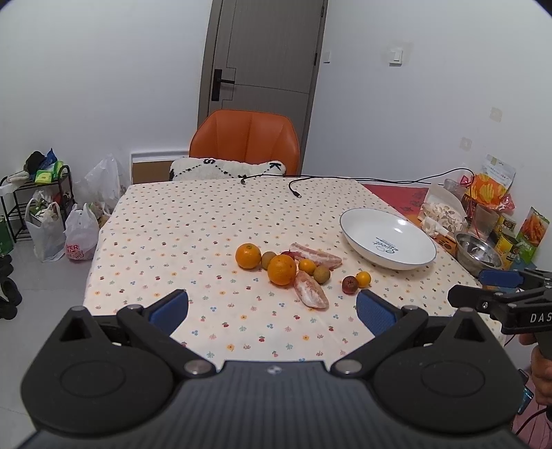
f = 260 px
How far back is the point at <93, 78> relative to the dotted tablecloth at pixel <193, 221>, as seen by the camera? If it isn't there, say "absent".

Roughly 70.2 centimetres farther from the camera.

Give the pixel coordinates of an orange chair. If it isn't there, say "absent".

<245, 142>

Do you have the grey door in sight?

yes

